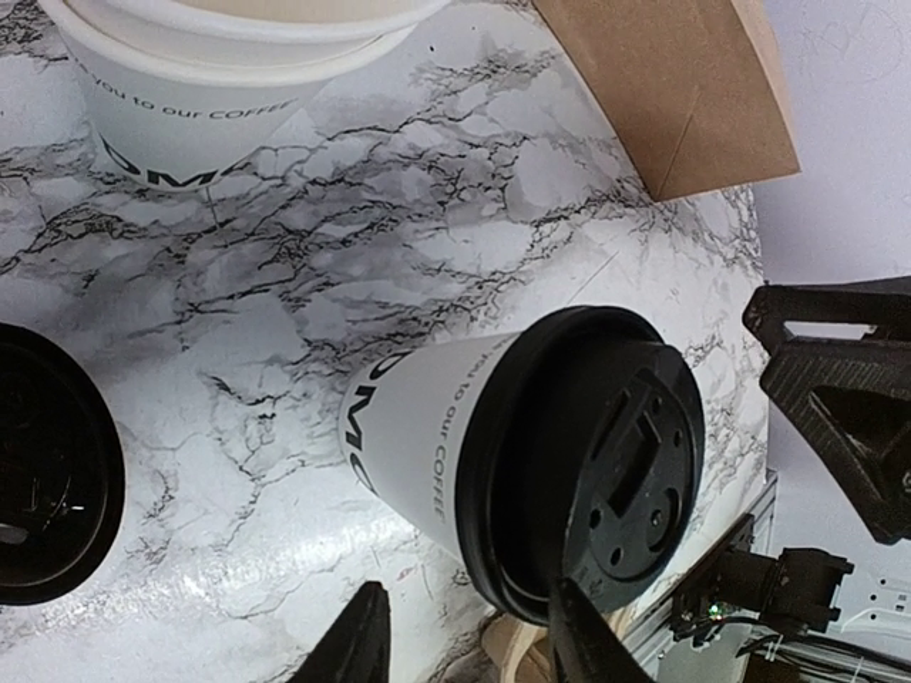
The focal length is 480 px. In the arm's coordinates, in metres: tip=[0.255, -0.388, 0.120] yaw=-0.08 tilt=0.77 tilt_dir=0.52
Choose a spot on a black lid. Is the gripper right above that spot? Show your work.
Black lid: at (61, 458)
Spot straight below the gripper: (296, 481)
Error right in the picture ≈ -0.091 m
Error up in the picture ≈ 0.019 m
Picture right, in the arm's axes = (cos(yaw), sin(yaw)) = (cos(-0.08), sin(-0.08)) = (0.997, -0.080)
Picture up, in the arm's axes = (-sin(yaw), cos(yaw)) = (0.080, 0.997)
Move = error right × picture right + error up × picture up = -0.091 × (0.997, -0.080) + 0.019 × (0.080, 0.997) = (-0.089, 0.026) m
New position = tip + move = (0.255, -0.388) + (-0.089, 0.026) = (0.166, -0.362) m
Distance to move = √((-0.089)² + 0.026²) = 0.093 m
Lined up (within 0.02 m)? 0.093 ≥ 0.02, so no
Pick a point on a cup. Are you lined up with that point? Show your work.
Cup: at (538, 448)
Spot straight below the gripper: (296, 481)
Error right in the picture ≈ 0.016 m
Error up in the picture ≈ 0.032 m
Picture right, in the arm's axes = (cos(yaw), sin(yaw)) = (cos(-0.08), sin(-0.08)) = (0.997, -0.080)
Picture up, in the arm's axes = (-sin(yaw), cos(yaw)) = (0.080, 0.997)
Move = error right × picture right + error up × picture up = 0.016 × (0.997, -0.080) + 0.032 × (0.080, 0.997) = (0.019, 0.031) m
New position = tip + move = (0.255, -0.388) + (0.019, 0.031) = (0.274, -0.357) m
Distance to move = √(0.019² + 0.031²) = 0.036 m
Lined up (within 0.02 m)? 0.036 ≥ 0.02, so no
